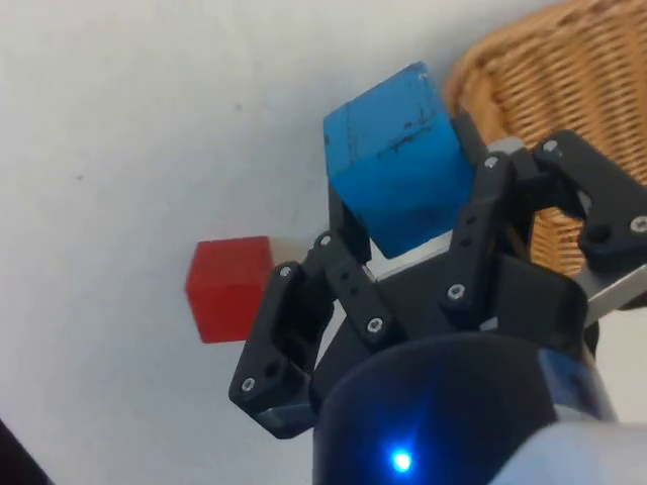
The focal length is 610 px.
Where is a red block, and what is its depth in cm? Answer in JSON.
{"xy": [229, 270], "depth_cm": 39.0}
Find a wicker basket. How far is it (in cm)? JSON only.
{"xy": [567, 68], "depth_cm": 33.1}
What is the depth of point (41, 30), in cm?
33.9
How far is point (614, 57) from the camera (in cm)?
32.8
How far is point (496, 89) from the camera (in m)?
0.34
